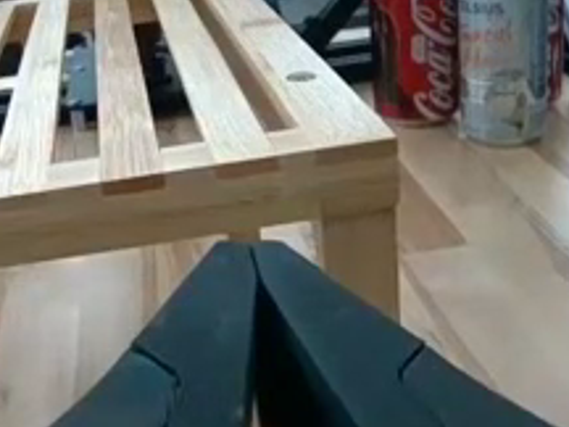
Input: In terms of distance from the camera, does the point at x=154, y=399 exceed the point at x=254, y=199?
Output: Nope.
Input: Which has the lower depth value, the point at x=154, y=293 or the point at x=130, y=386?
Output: The point at x=130, y=386 is closer.
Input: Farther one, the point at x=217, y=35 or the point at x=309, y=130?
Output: The point at x=217, y=35 is more distant.
